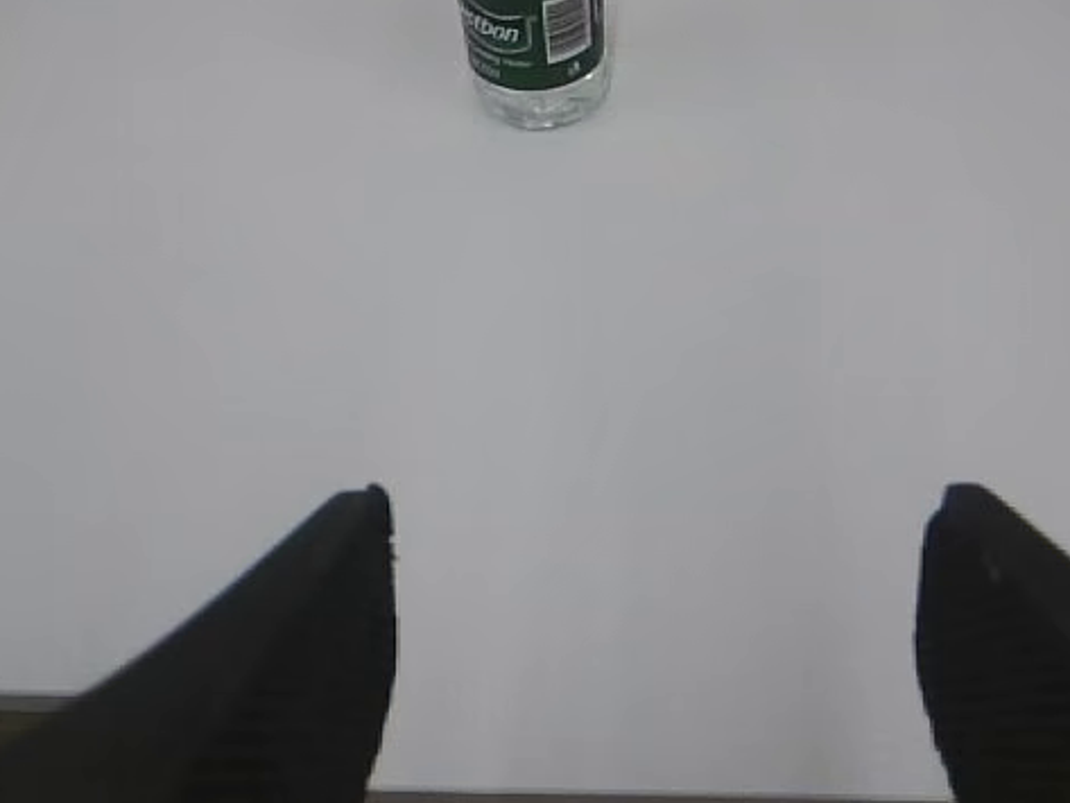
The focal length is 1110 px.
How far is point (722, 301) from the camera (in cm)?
41.4
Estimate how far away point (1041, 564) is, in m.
0.098
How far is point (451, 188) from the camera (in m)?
0.450
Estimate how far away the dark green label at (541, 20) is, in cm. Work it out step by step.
True size ≈ 5.4 cm
Endpoints: (465, 28), (602, 15)
Size in pixels = √((602 - 465)² + (28 - 15)²) = 138 px
Depth = focal length · true size / size in pixels = 1110 · 5.4 / 138 = 43.4 cm
